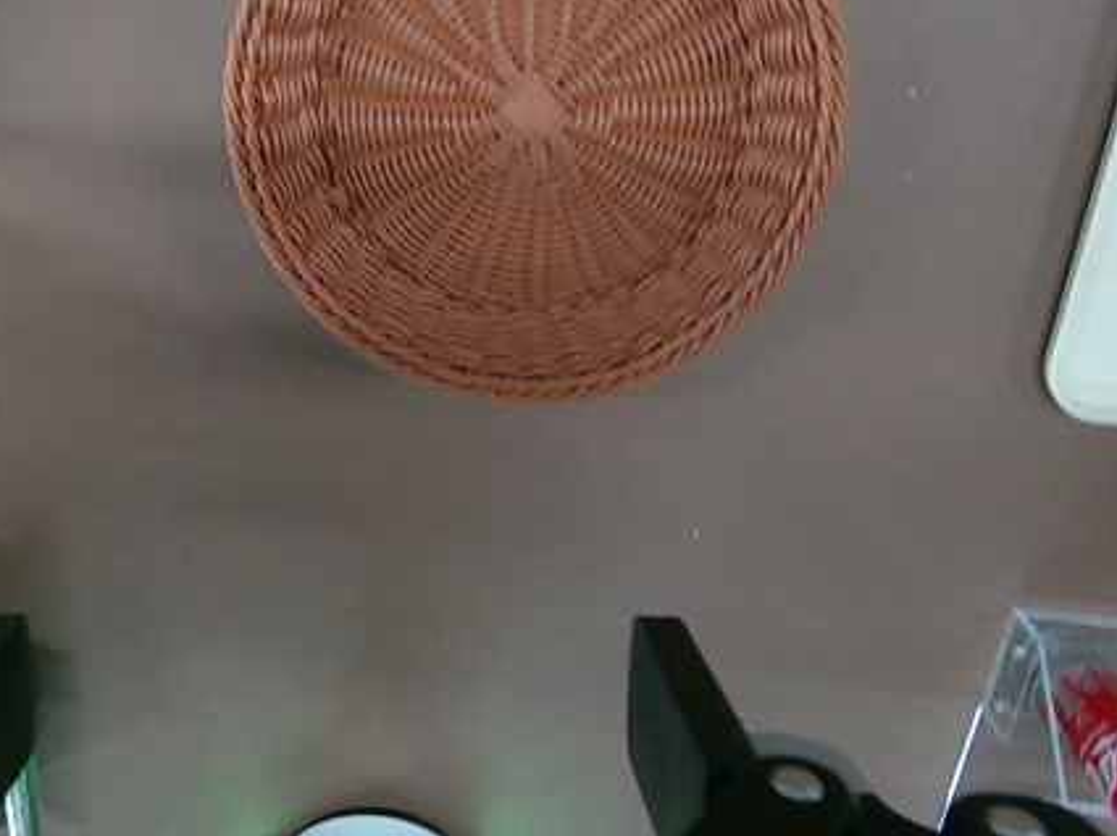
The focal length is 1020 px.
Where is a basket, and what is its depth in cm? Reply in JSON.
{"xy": [540, 53], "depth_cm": 51.7}
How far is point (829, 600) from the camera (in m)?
0.615
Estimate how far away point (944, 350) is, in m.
0.559
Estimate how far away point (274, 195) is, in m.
0.514
